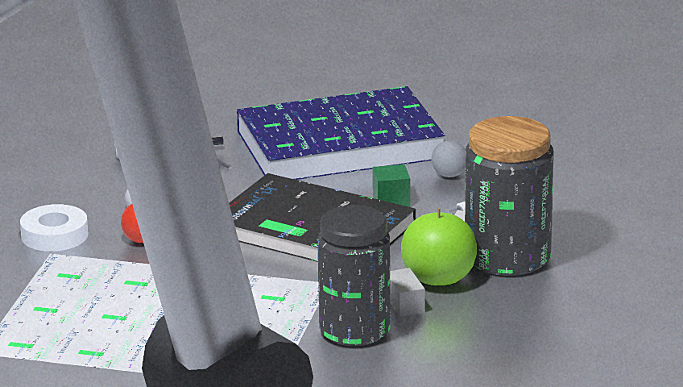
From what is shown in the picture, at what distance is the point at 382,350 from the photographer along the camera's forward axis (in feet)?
8.465

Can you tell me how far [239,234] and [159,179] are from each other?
0.737 m

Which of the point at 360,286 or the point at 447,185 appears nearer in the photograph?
the point at 360,286

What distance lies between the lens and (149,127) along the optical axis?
2019 millimetres

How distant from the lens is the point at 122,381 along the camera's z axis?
2534 millimetres

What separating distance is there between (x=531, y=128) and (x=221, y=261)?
0.659 m

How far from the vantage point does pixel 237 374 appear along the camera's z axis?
2.136m

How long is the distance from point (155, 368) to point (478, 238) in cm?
58.9

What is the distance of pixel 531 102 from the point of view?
10.107 ft

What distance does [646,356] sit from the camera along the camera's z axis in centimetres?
256.3

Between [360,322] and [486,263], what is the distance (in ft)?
0.636

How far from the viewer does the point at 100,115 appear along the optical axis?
120.67 inches

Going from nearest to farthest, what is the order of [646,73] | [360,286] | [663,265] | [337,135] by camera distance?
[360,286]
[663,265]
[337,135]
[646,73]

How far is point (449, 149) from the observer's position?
2.890 m

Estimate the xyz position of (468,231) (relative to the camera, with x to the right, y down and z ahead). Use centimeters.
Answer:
(12.6, 3.8, 267.2)

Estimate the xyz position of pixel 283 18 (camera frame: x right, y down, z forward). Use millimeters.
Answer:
(-72, -215, 3310)

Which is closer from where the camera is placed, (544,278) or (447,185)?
(544,278)
